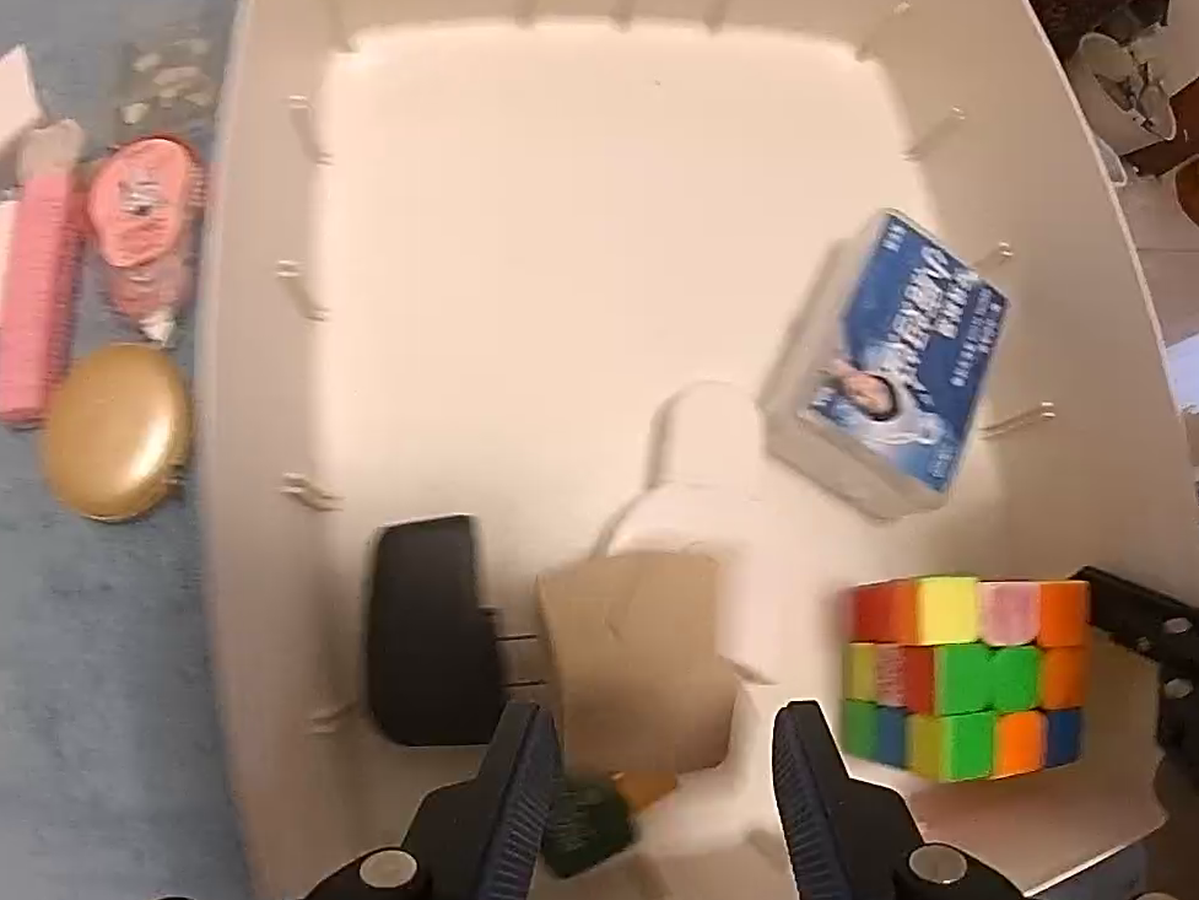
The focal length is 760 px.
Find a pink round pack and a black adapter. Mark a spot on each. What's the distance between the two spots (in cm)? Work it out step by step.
Pink round pack: at (147, 220), depth ~ 18.3 cm
Black adapter: at (424, 651), depth ~ 18.4 cm
Offset across the image ~ 16.3 cm
Depth offset = 18.4 - 18.3 = 0.1 cm
Straight-line distance = sqrt(offset across the image**2 + depth offset**2) = sqrt(16.3**2 + 0.1**2) = 16.3 cm
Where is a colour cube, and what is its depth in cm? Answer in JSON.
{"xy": [963, 682], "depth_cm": 18.4}
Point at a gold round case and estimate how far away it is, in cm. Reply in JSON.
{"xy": [119, 429], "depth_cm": 17.6}
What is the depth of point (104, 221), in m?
0.179
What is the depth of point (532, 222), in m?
0.228
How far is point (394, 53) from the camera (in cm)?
22.4
